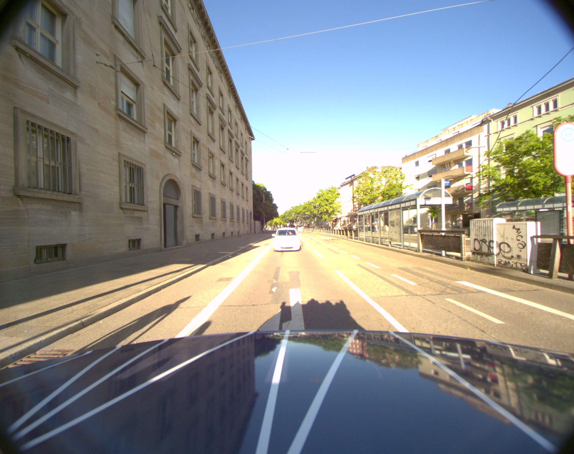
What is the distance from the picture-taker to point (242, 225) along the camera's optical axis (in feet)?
105

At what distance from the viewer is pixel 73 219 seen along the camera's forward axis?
697cm

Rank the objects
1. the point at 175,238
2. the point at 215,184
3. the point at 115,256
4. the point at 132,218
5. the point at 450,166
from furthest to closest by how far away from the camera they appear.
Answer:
the point at 450,166 → the point at 215,184 → the point at 175,238 → the point at 132,218 → the point at 115,256

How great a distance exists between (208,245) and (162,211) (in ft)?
18.2

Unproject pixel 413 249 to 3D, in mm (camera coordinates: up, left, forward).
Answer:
(-1189, -7410, 11904)

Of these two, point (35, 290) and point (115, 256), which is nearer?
point (35, 290)

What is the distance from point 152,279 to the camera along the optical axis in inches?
252

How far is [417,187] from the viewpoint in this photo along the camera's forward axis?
130 feet

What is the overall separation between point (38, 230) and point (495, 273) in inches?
536

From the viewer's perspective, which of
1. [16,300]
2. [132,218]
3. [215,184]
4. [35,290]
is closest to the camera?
[16,300]

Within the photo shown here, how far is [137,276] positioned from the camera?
265 inches

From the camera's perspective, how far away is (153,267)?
818 cm

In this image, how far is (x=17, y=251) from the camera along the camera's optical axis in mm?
5512

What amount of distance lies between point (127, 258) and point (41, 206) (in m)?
3.74

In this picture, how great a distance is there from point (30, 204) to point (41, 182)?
919 mm

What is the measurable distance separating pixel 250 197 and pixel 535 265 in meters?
37.0

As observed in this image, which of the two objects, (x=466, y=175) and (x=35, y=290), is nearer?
(x=35, y=290)

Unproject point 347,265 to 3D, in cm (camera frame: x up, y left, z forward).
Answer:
(-150, -241, 823)

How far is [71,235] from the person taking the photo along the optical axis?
6.89 m

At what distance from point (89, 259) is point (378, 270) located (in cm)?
1064

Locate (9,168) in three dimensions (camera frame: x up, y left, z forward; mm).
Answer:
(1622, 7479, 5417)

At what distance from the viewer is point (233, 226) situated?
88.3 feet

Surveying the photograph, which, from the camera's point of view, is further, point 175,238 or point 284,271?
point 175,238
